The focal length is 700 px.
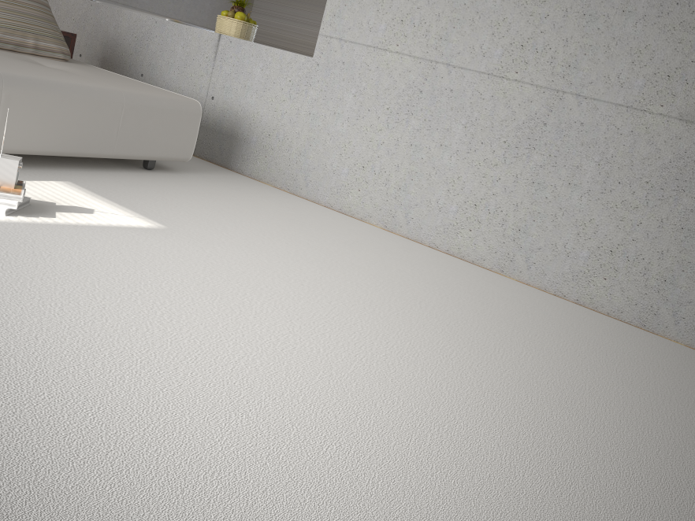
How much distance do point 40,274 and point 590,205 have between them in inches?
117

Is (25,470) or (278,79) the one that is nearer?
(25,470)

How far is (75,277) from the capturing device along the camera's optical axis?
2576 millimetres

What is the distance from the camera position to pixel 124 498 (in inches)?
59.3

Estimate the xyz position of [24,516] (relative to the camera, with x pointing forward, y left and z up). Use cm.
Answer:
(139, 61, -48)

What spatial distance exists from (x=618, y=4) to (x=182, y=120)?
9.31 ft

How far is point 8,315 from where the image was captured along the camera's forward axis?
2.16 metres

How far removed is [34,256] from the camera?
2.67 m

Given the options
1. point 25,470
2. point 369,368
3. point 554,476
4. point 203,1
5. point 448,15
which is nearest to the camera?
point 25,470

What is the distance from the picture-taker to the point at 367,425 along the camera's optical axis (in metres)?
2.07

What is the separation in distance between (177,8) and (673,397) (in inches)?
326

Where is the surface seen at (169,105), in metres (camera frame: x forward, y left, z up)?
(4.52, 1.17, 1.02)

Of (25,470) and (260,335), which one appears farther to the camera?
(260,335)

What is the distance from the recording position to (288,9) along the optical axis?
10020 mm

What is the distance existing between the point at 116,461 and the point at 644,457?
1667 millimetres

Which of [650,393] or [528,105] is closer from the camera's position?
[650,393]

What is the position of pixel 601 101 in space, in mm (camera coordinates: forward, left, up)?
(3964, -1483, 923)

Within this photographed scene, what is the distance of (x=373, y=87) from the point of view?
4757 millimetres

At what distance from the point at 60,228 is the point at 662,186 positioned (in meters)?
3.12

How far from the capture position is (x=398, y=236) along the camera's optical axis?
4696 millimetres

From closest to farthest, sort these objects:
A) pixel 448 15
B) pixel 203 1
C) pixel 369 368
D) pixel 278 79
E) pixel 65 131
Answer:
1. pixel 369 368
2. pixel 65 131
3. pixel 448 15
4. pixel 278 79
5. pixel 203 1

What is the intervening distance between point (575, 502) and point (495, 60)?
3022 mm

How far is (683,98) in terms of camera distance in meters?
3.73
